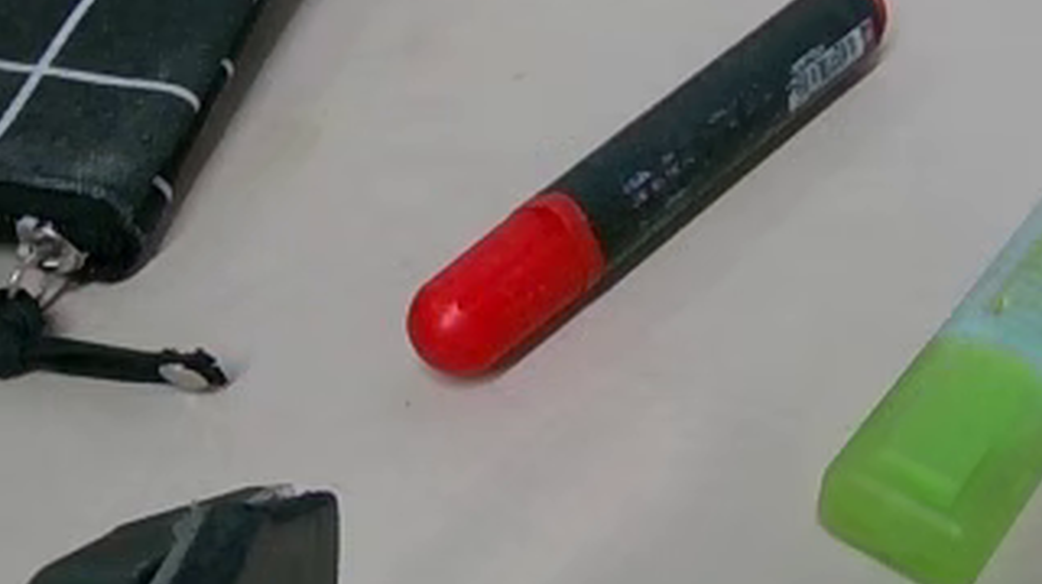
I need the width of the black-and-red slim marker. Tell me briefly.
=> About 1.8 centimeters, judging by the image.
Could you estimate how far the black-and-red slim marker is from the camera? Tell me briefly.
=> I'd estimate 21.9 centimeters.
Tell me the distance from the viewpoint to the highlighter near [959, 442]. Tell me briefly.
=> Estimated at 17.4 centimeters.
